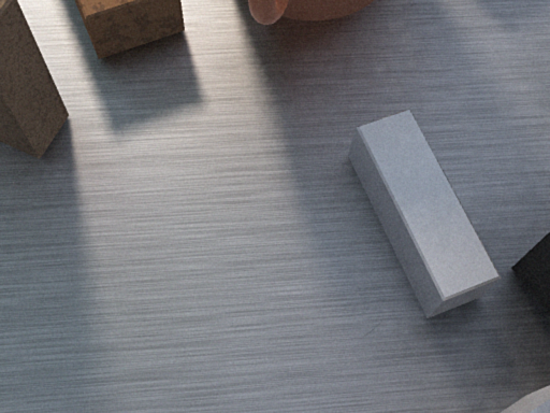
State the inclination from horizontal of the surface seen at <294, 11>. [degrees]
85
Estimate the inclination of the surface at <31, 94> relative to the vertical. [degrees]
0
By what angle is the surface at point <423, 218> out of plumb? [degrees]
90
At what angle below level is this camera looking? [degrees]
67
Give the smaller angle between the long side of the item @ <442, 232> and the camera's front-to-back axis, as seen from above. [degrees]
26
